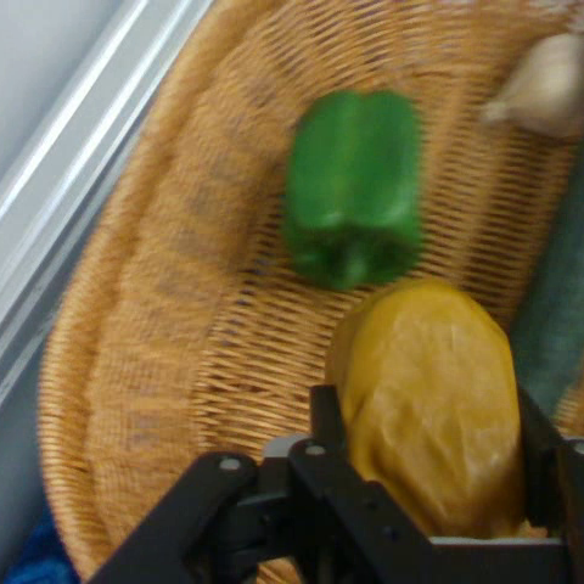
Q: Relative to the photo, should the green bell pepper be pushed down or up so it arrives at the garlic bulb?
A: up
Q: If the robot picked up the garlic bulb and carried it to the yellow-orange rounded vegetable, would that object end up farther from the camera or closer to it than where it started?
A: closer
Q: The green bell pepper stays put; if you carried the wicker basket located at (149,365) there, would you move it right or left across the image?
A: right
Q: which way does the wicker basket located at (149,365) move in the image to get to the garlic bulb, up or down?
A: up
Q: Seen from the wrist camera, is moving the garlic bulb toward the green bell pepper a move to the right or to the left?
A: left
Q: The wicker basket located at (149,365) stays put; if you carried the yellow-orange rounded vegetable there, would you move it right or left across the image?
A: left
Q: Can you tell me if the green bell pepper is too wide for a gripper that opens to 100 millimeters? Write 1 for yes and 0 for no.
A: 0
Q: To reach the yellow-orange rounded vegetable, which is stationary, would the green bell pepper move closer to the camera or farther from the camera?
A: closer
